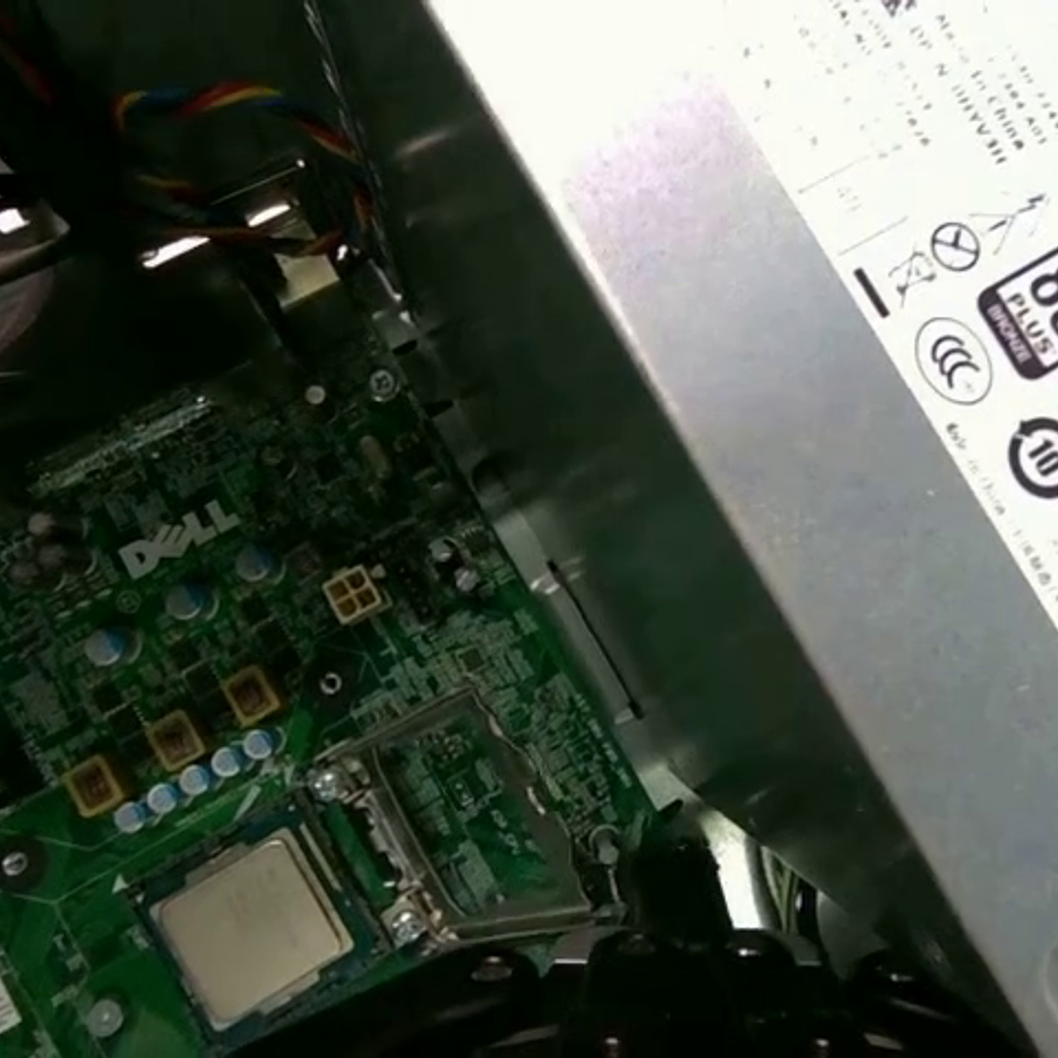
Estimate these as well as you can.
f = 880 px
Would the cpu make it through a 2 centimetres-wide passage? Reply YES or NO.
NO
Tell me the distance from the viewpoint to the power supply. In centimeters, please. Roughly is fine.
7 centimetres
Quick one: depth of the cpu? In centimeters, please. Roughly is fine.
19 centimetres
